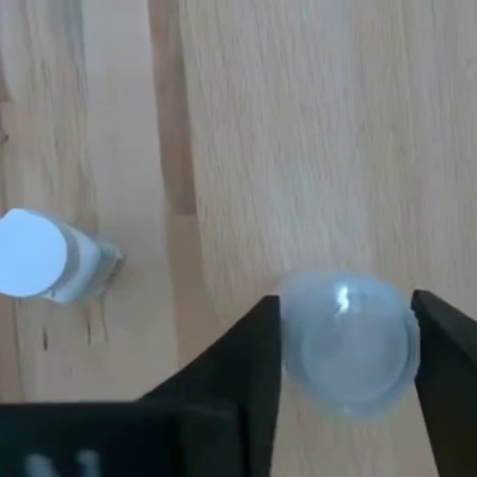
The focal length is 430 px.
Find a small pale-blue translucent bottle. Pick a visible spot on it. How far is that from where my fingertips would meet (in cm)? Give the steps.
Where the fingertips would meet: at (338, 315), depth ≈ 10.9 cm
Small pale-blue translucent bottle: at (347, 347), depth ≈ 9.3 cm
Ahead = object depth - fingertip depth = 9.3 - 10.9 = -1.6 cm
Right of the fingertips ≈ 0.0 cm
Down from the fingertips ≈ 0.4 cm
Straight-line distance = sqrt(ahead^2 + right^2 + down^2) = sqrt((-1.6)^2 + 0.0^2 + 0.4^2) = 1.6 cm
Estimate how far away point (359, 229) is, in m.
0.158
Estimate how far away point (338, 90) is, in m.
0.160
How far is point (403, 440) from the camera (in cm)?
15.5
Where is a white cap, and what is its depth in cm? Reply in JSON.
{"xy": [35, 259], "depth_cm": 19.7}
